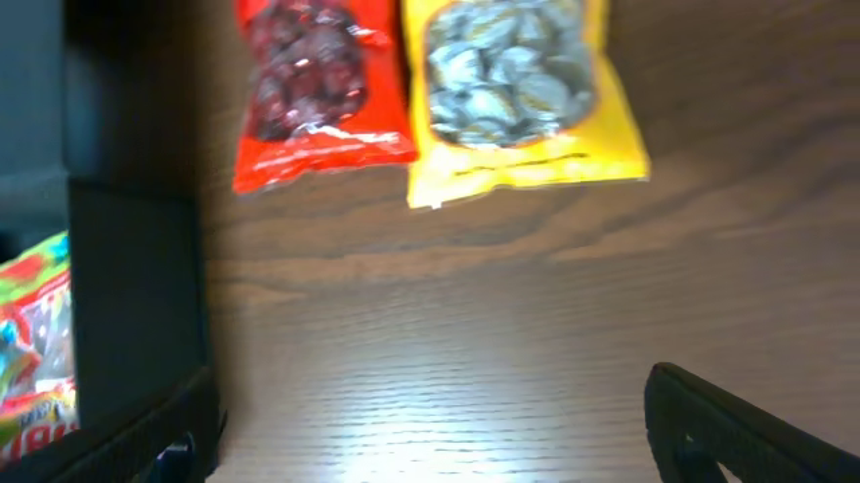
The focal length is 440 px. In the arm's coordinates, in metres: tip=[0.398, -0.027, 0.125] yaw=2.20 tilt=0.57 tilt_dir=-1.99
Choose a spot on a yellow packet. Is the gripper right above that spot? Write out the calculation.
Yellow packet: at (524, 125)
Spot straight below the gripper: (507, 323)
Error right in the image ≈ 0.012 m
Error up in the image ≈ 0.094 m
Image right, in the arm's axes = (cos(yaw), sin(yaw)) = (cos(2.20), sin(2.20)) = (-0.589, 0.808)
Image up, in the arm's axes = (-sin(yaw), cos(yaw)) = (-0.808, -0.589)
Move = error right × image right + error up × image up = 0.012 × (-0.589, 0.808) + 0.094 × (-0.808, -0.589) = (-0.083, -0.046) m
Goal = tip + move = (0.398, -0.027) + (-0.083, -0.046) = (0.315, -0.073) m
Distance to move = √((-0.083)² + (-0.046)²) = 0.095 m
Lined up (within 0.02 m)? 0.095 ≥ 0.02, so no
